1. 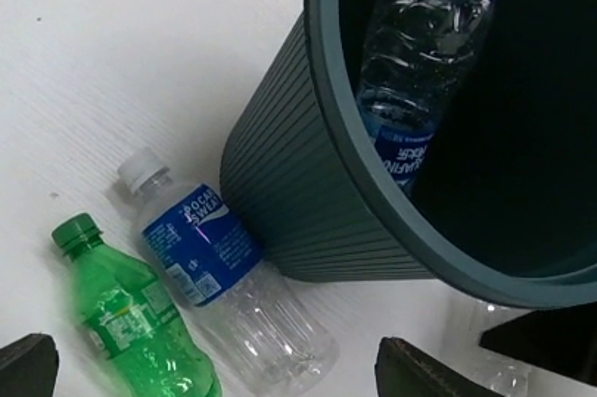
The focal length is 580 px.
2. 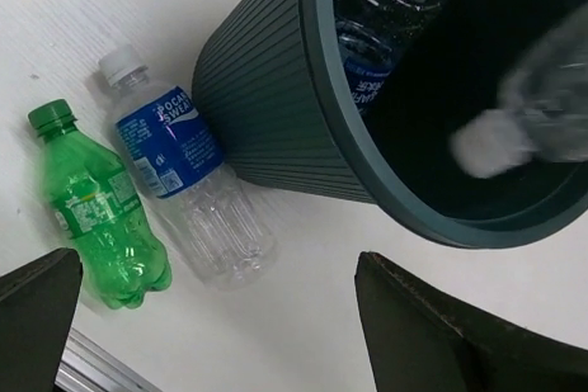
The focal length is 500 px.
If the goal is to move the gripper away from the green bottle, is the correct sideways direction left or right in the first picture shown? Right
